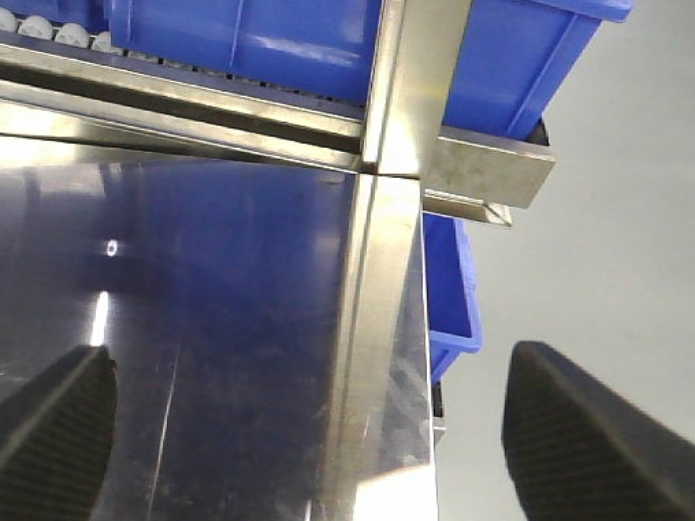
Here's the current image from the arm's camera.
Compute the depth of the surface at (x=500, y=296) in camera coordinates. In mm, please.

The surface at (x=500, y=296) lies at roughly 1479 mm from the camera.

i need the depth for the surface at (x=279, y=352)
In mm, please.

The z-distance from the camera to the surface at (x=279, y=352) is 475 mm.

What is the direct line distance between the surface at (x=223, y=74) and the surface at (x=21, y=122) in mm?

The direct distance between the surface at (x=223, y=74) and the surface at (x=21, y=122) works out to 196 mm.

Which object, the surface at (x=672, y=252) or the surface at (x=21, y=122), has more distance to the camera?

Of the surface at (x=672, y=252) and the surface at (x=21, y=122), the more distant from the viewpoint is the surface at (x=672, y=252).

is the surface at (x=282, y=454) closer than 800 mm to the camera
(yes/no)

Yes

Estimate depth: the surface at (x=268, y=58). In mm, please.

Looking through the camera, the surface at (x=268, y=58) is about 659 mm away.

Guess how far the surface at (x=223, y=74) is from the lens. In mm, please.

The camera sees the surface at (x=223, y=74) at a depth of 672 mm.

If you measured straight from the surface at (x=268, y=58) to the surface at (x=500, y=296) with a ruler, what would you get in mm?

The straight-line distance between the surface at (x=268, y=58) and the surface at (x=500, y=296) is 953 mm.

